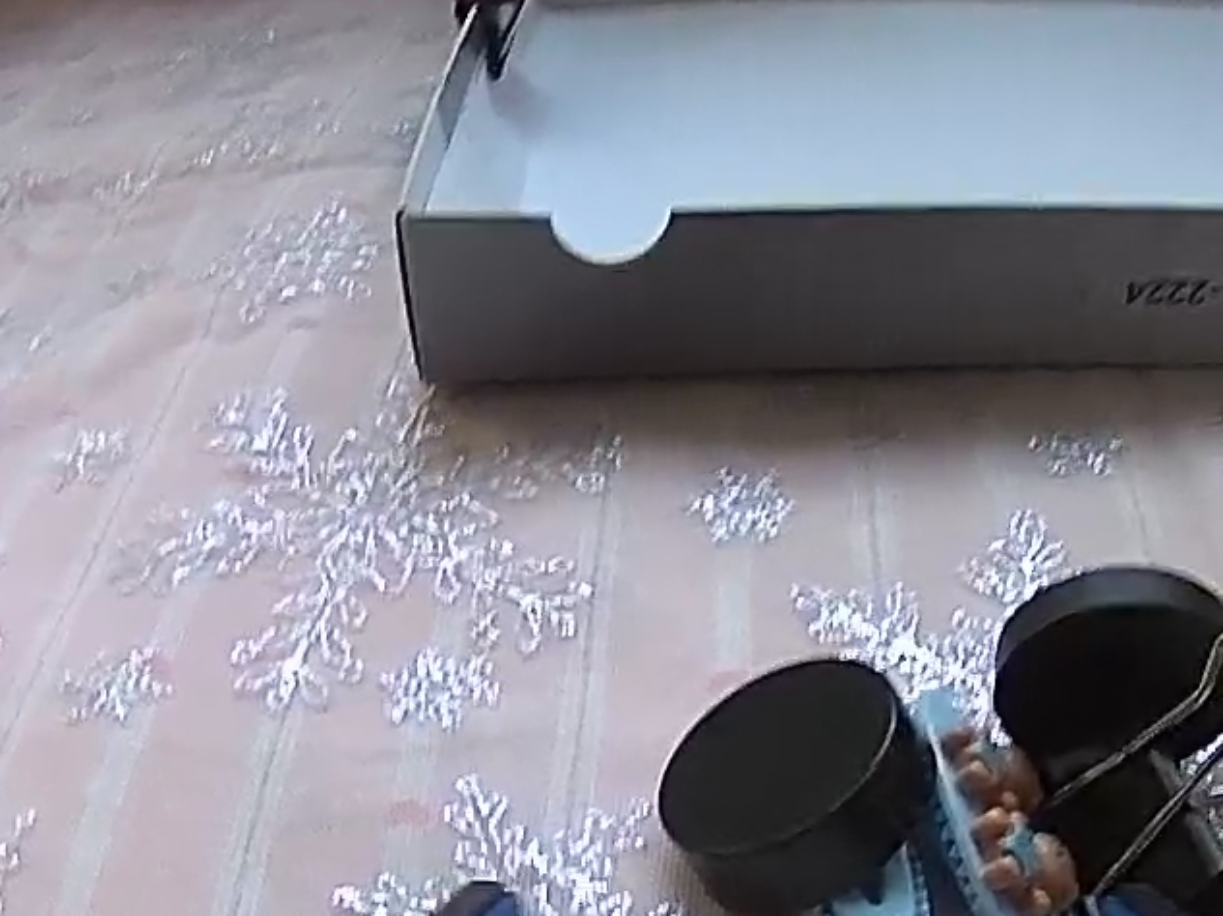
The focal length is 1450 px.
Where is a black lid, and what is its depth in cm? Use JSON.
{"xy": [802, 779], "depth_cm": 17.0}
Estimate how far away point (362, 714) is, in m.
0.200
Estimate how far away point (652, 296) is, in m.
0.250
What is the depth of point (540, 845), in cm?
18.3
